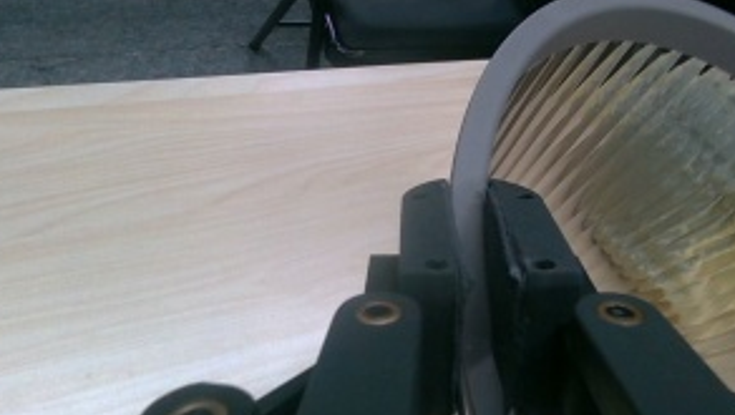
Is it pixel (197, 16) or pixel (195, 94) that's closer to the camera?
Pixel (195, 94).
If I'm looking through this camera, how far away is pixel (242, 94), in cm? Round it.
45 cm.
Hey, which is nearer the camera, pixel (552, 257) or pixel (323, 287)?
Pixel (552, 257).
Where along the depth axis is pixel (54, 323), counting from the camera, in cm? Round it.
34 cm.
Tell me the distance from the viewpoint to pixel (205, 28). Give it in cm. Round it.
128 cm.
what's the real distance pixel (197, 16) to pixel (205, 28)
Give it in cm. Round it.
4 cm.
